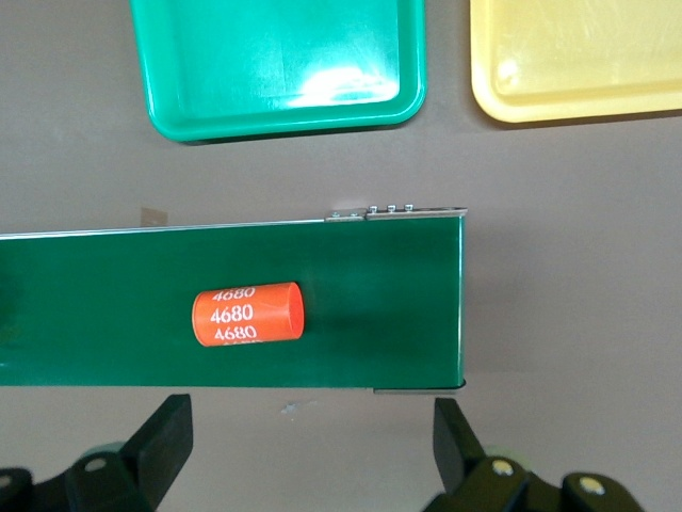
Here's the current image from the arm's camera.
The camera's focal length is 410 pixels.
Q: how much distance between gripper fingers and the dark green belt at 108,309
A) 29 centimetres B) 20 centimetres
A: A
